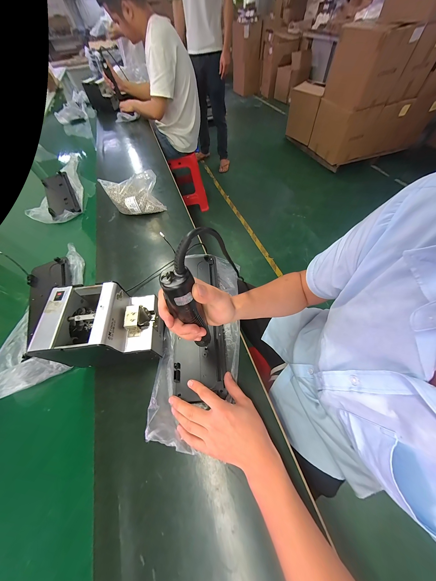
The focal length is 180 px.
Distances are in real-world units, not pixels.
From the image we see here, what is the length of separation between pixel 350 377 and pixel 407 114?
2709 millimetres

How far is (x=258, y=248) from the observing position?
58.16 inches

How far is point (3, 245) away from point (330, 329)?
3.922ft

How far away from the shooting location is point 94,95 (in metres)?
1.251

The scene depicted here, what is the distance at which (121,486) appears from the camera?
31.3 centimetres

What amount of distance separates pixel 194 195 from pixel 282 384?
1589 millimetres

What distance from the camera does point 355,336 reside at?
28.4cm

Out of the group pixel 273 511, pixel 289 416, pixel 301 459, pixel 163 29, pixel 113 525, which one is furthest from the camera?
pixel 163 29

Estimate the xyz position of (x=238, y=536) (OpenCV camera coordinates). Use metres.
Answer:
(0.031, 0.372, 0.279)

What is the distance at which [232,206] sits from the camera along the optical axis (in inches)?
69.01

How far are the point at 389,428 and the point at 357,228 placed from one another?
26.9 cm

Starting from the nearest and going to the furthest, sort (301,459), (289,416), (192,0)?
(301,459) → (289,416) → (192,0)

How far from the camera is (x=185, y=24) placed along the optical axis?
1.443 meters

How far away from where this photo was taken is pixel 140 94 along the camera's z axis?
120.9 cm

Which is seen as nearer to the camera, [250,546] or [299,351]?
[250,546]

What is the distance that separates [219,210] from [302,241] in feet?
2.640

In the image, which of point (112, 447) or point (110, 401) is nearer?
point (112, 447)

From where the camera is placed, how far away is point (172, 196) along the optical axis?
0.727m

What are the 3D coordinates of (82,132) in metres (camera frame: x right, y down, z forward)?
(-0.946, -1.101, 1.284)

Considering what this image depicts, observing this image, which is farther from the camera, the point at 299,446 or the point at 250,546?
the point at 299,446

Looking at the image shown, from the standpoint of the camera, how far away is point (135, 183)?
0.636m

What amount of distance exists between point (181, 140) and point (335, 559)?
1763mm

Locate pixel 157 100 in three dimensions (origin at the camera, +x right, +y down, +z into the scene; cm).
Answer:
(-34.4, -108.2, 105.1)
